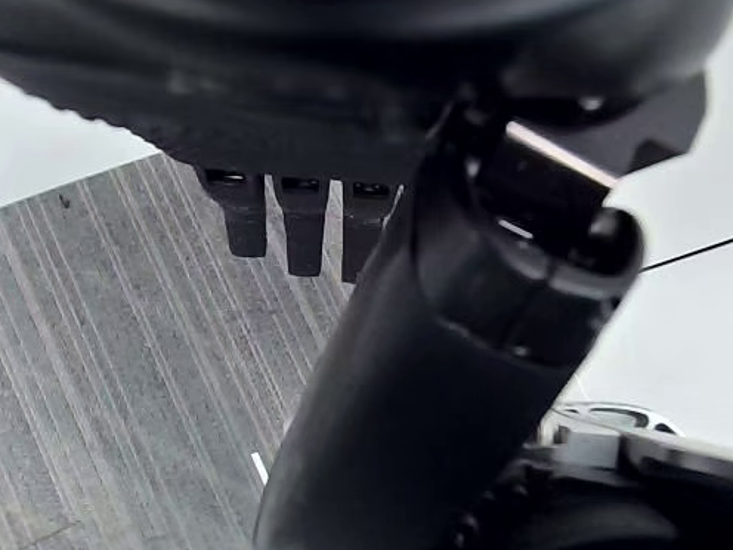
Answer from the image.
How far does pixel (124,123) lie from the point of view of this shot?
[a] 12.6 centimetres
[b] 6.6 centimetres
b
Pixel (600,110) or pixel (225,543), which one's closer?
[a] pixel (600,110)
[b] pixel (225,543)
a
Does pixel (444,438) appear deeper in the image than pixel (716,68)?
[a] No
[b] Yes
a
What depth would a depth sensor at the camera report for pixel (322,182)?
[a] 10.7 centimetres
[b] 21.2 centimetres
a
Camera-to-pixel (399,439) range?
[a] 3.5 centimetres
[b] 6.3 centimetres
b
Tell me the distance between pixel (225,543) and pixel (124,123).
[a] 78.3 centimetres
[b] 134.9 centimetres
a
